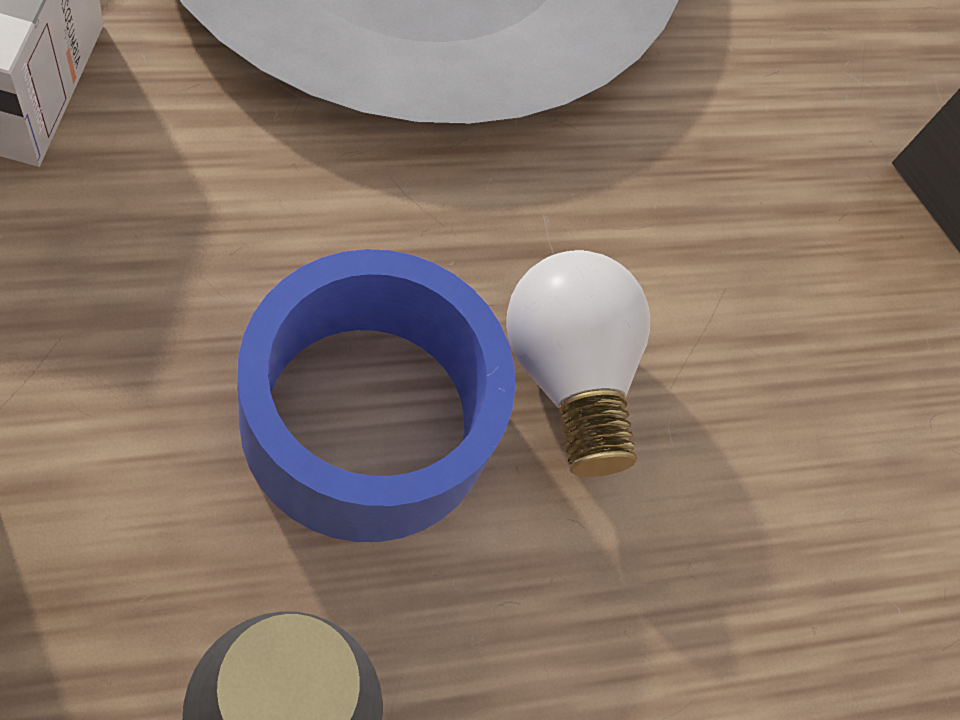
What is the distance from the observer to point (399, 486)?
1.237 ft

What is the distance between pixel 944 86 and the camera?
559 millimetres

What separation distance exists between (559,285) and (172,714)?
201 mm

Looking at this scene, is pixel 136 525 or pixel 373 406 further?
pixel 373 406

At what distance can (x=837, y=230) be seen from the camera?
1.680ft

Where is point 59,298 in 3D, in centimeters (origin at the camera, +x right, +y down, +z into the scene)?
(-16.1, -2.4, 43.3)

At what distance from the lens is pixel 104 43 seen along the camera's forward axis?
48.2cm

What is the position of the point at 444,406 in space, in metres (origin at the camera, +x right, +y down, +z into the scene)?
(-0.014, 0.018, 0.443)

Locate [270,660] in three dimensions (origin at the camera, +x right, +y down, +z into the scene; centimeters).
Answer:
(-4.5, 6.4, 24.2)

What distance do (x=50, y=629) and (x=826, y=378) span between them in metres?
0.32

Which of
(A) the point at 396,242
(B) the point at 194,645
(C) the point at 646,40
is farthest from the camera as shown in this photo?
(C) the point at 646,40

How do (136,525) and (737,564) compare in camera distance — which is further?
(737,564)

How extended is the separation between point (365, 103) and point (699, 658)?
0.847 ft

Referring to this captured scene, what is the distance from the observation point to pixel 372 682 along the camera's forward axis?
28.4cm

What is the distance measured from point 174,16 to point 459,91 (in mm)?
129

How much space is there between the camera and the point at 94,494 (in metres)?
0.41

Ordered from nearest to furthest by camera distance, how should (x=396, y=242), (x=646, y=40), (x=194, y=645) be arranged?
(x=194, y=645), (x=396, y=242), (x=646, y=40)

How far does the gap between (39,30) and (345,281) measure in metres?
0.15

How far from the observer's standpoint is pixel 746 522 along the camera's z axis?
1.466ft

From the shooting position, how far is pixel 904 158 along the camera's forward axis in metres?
0.52

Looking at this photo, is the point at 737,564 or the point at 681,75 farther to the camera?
the point at 681,75

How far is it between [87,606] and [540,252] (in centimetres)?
22.6

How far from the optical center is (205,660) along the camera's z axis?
0.28 metres
